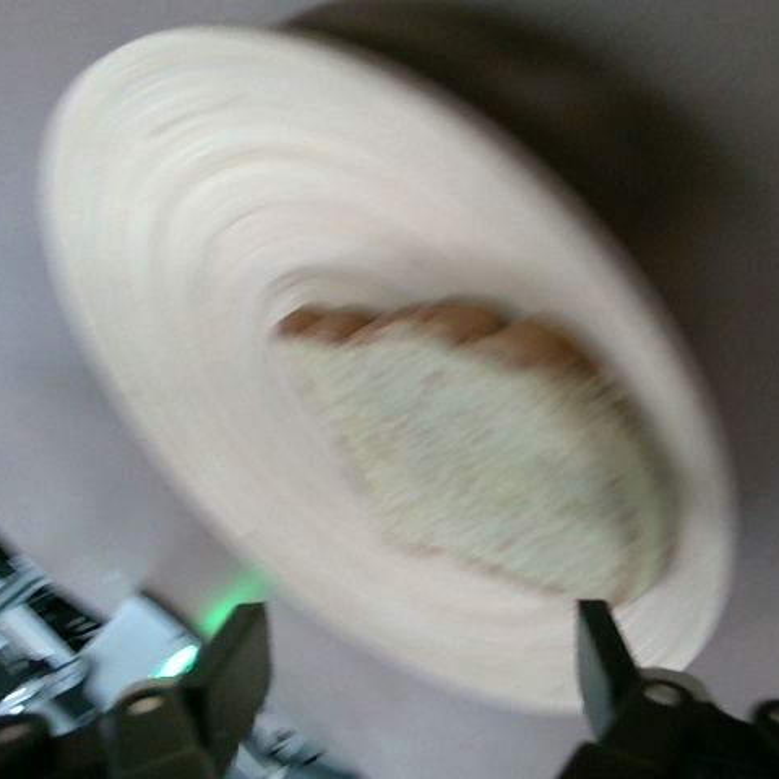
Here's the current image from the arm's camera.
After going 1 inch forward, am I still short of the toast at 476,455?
Yes.
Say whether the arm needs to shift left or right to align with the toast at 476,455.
Right.
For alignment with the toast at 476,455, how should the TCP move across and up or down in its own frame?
1.6 cm right; 3.3 cm up.
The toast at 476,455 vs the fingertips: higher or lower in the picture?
Higher.
